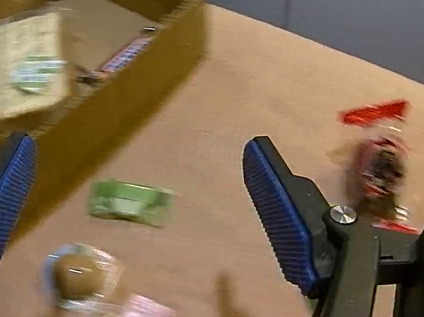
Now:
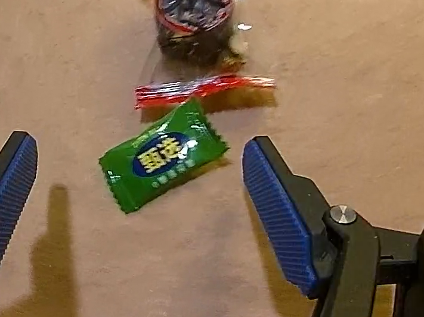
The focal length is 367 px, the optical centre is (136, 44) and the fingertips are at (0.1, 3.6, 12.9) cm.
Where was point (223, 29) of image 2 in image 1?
[395, 191]
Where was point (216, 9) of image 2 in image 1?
[395, 178]
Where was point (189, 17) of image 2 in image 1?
[380, 183]
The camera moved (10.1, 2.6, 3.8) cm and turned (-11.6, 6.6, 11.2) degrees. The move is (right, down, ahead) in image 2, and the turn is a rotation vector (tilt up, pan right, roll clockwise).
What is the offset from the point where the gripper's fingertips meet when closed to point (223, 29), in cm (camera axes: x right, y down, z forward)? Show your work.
Match in image 1: (395, 191)
Lens distortion: too large to triangulate
Depth ≈ 14.0 cm
Right of the camera = (x - centre x) · depth / focal length = (223 - 136) · 14.0 / 367 = 3.3 cm
Down from the camera = (y - centre y) · depth / focal length = (29 - 44) · 14.0 / 367 = -0.6 cm
From the fingertips = (right, down, depth) - fingertips = (3.3, -0.6, 14.0) - (0.1, 3.6, 12.9) = (3.2, -4.2, 1.1) cm
Between the fingers? no
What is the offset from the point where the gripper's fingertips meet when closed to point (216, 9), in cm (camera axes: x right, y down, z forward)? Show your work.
Match in image 1: (395, 178)
Lens distortion: too large to triangulate
Depth ≈ 13.8 cm
Right of the camera = (x - centre x) · depth / focal length = (216 - 136) · 13.8 / 367 = 3.0 cm
Down from the camera = (y - centre y) · depth / focal length = (9 - 44) · 13.8 / 367 = -1.3 cm
From the fingertips = (right, down, depth) - fingertips = (3.0, -1.3, 13.8) - (0.1, 3.6, 12.9) = (2.9, -4.9, 0.9) cm
Between the fingers? no
